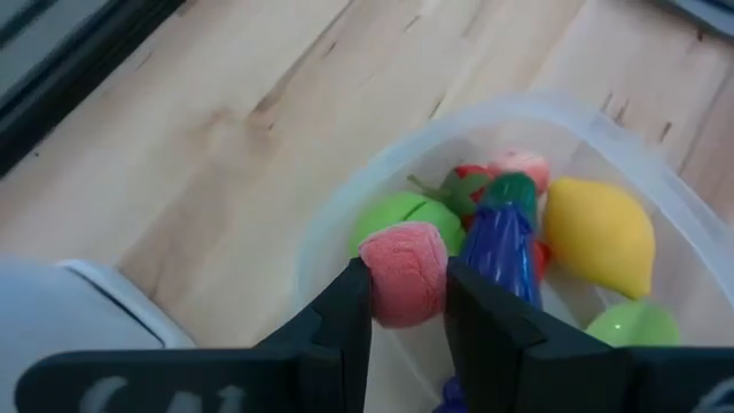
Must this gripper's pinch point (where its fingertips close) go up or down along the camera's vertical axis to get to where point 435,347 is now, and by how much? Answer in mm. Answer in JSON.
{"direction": "down", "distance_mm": 49}

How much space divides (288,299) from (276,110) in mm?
114

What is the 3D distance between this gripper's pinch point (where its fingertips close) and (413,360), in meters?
0.093

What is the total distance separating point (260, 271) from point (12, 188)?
0.160 meters

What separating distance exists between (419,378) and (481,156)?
11.4 centimetres

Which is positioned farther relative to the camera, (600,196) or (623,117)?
(623,117)

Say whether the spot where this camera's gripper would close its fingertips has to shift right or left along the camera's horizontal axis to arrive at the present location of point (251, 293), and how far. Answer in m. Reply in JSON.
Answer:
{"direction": "left", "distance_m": 0.073}

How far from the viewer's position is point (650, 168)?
0.695 feet

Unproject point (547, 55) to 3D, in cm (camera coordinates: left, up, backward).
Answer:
(-11.3, 9.9, -23.6)

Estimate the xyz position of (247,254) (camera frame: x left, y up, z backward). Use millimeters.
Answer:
(68, -24, -203)

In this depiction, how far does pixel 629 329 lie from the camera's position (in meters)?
0.152

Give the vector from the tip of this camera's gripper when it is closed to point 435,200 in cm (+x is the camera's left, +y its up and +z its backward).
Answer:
(-2.1, 2.4, -6.8)

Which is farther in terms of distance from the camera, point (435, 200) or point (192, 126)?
point (192, 126)

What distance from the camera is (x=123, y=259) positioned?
8.01 inches

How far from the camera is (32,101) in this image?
0.218 meters

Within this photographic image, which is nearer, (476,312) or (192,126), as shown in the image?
(476,312)

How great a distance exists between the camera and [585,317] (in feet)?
0.614

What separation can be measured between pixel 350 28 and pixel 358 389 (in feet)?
0.763

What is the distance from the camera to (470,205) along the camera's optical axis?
168 millimetres

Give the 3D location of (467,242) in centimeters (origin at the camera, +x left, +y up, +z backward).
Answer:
(-3.8, -1.3, -14.7)

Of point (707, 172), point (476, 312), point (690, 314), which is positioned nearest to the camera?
point (476, 312)

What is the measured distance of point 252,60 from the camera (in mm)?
240

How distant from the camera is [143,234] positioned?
207mm

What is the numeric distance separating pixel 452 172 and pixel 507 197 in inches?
1.58

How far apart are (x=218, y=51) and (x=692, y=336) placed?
31.7 centimetres

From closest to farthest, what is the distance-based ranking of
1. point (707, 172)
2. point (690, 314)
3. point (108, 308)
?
point (108, 308)
point (690, 314)
point (707, 172)

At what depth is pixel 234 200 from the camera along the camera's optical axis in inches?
8.35
